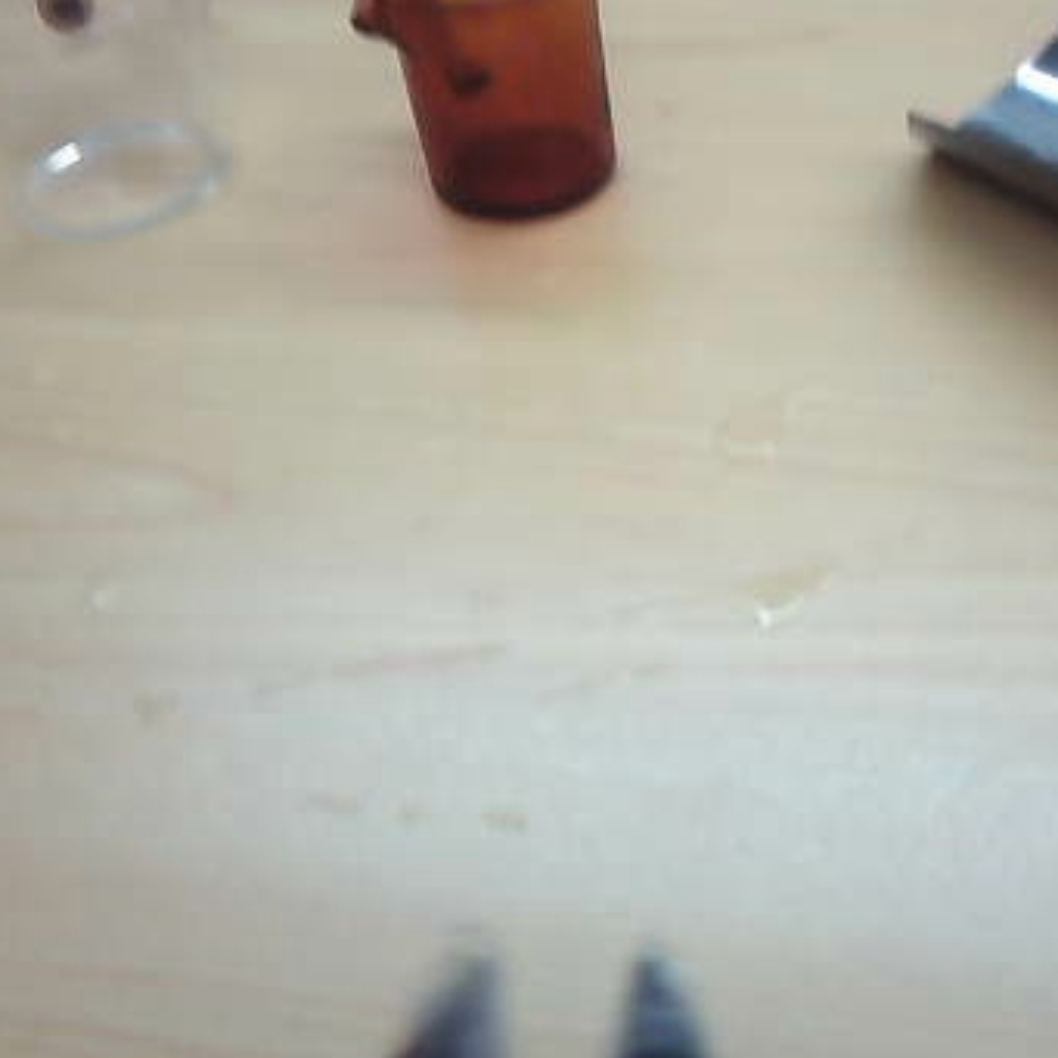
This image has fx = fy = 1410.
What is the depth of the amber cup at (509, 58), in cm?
34.4
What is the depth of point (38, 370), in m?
0.336
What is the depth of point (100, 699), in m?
0.262
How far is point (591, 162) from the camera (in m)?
0.365
